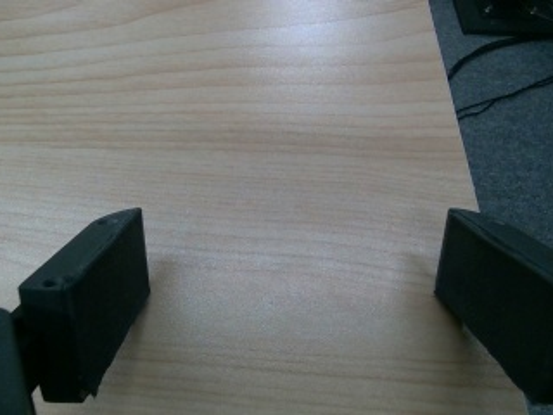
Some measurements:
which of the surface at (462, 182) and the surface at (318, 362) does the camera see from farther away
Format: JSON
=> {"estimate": "surface at (462, 182)"}
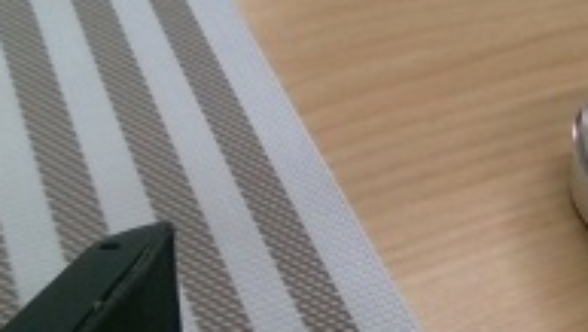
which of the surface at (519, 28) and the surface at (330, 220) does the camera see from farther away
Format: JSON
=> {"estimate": "surface at (519, 28)"}
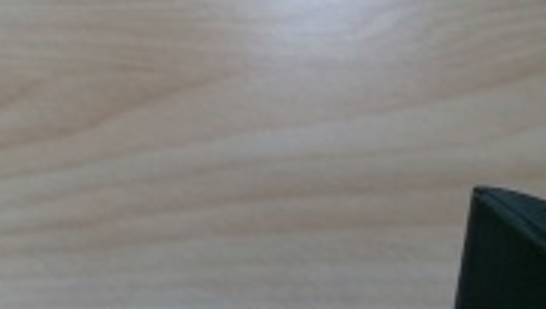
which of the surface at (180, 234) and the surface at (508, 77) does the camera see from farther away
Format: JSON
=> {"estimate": "surface at (508, 77)"}
